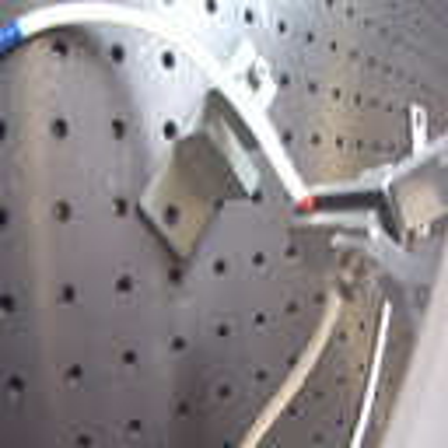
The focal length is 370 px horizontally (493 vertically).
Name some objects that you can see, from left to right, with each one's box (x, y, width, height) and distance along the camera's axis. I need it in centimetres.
1. gray metal angle bracket: [140, 38, 136, 221], 15.4 cm
2. small metal plate: [410, 105, 17, 49], 30.0 cm

